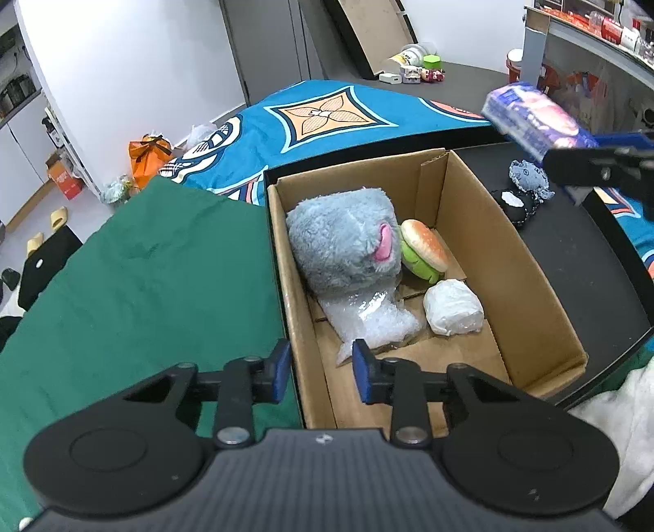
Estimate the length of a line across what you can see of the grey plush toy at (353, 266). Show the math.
Real size ~ 11.4 cm
Endpoints: (331, 193), (379, 349)
Size in pixels = sqrt((379 - 331)**2 + (349 - 193)**2) = 163 px
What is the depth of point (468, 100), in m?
0.538
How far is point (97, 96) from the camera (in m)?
0.846
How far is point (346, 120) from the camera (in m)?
0.457
